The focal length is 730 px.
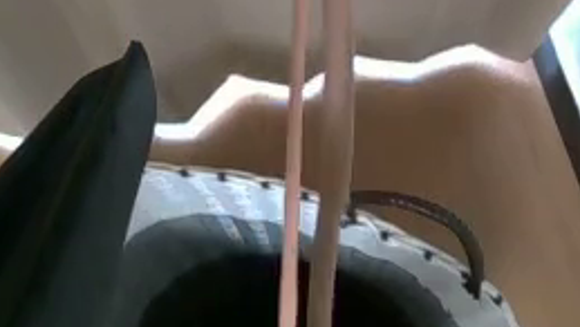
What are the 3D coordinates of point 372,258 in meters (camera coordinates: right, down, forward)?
(0.079, 0.089, 0.693)

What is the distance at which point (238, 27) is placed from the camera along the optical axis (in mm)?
946

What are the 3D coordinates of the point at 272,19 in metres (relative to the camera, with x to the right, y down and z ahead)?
(-0.023, -0.189, 0.948)

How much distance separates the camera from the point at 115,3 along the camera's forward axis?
819 mm

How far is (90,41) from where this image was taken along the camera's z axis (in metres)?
0.88

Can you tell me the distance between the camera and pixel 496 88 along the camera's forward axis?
1.09 m

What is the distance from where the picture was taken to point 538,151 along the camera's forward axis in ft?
3.53

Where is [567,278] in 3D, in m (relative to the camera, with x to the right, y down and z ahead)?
(0.401, 0.167, 1.033)

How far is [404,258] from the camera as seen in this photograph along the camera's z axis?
65.5 centimetres

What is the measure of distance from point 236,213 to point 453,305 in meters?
0.22

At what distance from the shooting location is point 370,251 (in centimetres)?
66.7

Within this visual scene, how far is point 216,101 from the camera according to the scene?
43.37 inches

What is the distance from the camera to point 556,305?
102.2 cm
